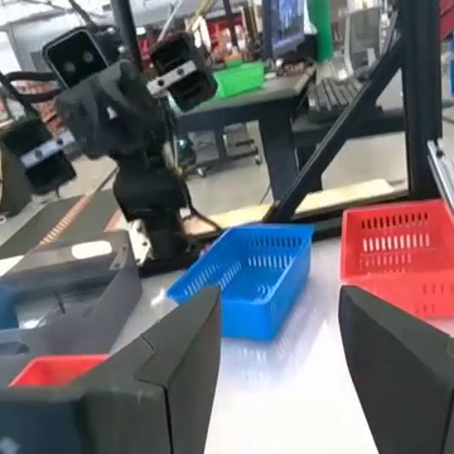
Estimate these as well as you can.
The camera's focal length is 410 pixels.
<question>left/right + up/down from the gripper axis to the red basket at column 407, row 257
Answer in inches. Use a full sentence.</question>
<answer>It's 7.3 inches to the right and 5.6 inches down in the gripper's frame.</answer>
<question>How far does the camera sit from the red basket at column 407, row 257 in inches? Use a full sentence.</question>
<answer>Seen from the camera, the red basket at column 407, row 257 lies at a depth of 19.3 inches.</answer>
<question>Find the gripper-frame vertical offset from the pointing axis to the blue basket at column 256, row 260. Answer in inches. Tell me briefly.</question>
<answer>It's 6.5 inches down in the gripper's frame.</answer>
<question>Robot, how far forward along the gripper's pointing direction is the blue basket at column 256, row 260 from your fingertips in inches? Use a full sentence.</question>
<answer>The axial distance from the jaws to the blue basket at column 256, row 260 is 15.5 inches.</answer>
